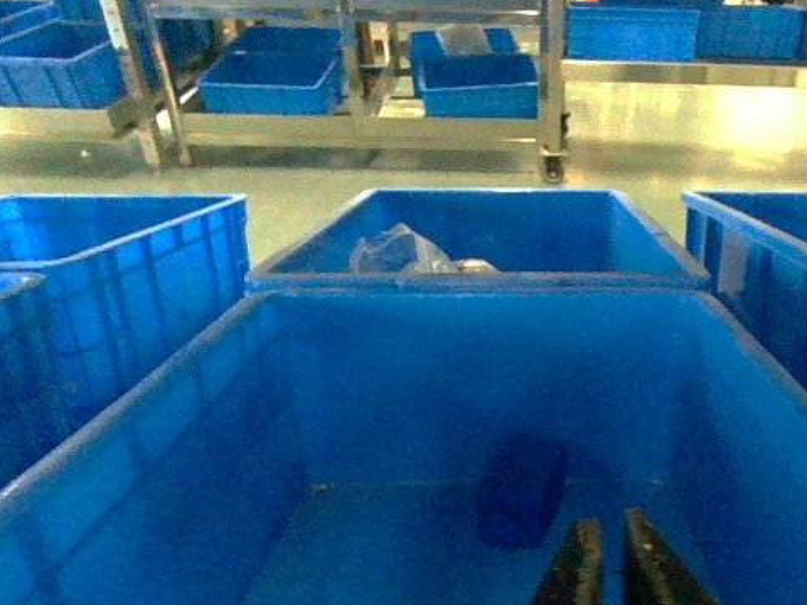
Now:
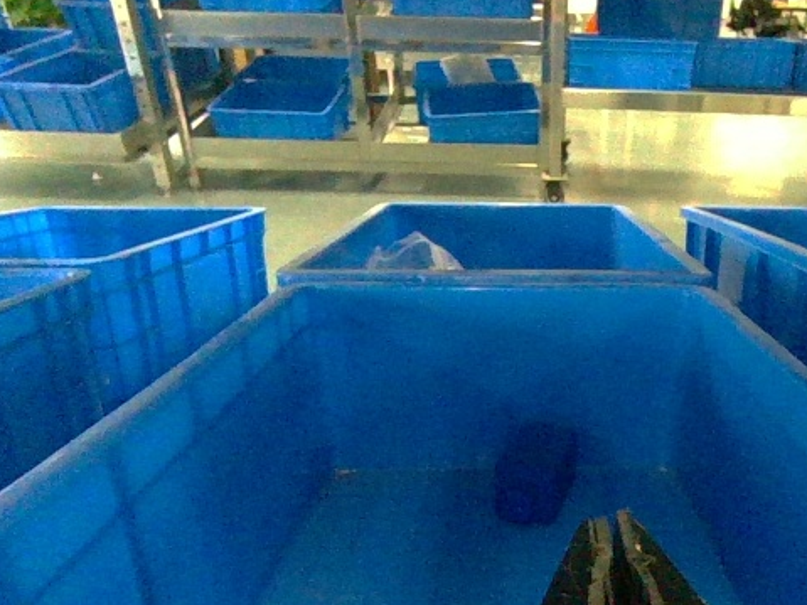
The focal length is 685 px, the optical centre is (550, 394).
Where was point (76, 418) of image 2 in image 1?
[34, 434]
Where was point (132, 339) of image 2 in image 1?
[100, 343]
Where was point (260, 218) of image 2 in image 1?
[241, 205]
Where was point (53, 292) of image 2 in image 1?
[5, 301]
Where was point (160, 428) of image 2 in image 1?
[90, 480]
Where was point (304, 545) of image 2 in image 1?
[274, 573]
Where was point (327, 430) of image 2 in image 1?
[302, 444]
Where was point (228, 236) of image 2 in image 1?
[205, 228]
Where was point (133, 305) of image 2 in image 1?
[99, 308]
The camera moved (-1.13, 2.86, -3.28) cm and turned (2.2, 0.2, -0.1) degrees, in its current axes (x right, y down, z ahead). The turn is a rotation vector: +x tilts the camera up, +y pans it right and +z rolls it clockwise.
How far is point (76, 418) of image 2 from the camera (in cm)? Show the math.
Same point in image 1: (34, 434)
Lens distortion: small
Without the rotation = (34, 434) rotated by (-2.2, -0.2, 0.1) degrees = (29, 460)
Shift in x = 29 - 76 = -47 px
Pixels from centre = 29 - 550 = -521 px
Depth = (focal length * move right - pixels from centre * move ahead) / shift = (685 * (-1.13) - (-521) * (-3.28)) / (-47) = (-774.05 - 1708.88) / (-47) = -2482.93 / (-47) = 52.8 cm
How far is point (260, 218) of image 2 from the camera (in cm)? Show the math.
Same point in image 1: (241, 205)
Lens distortion: small
Without the rotation = (241, 205) rotated by (-2.2, -0.2, 0.1) degrees = (241, 232)
Shift in x = 241 - 260 = -19 px
Pixels from centre = 241 - 550 = -309 px
Depth = (focal length * move right - pixels from centre * move ahead) / shift = (685 * (-1.13) - (-309) * (-3.28)) / (-19) = (-774.05 - 1013.52) / (-19) = -1787.57 / (-19) = 94.1 cm
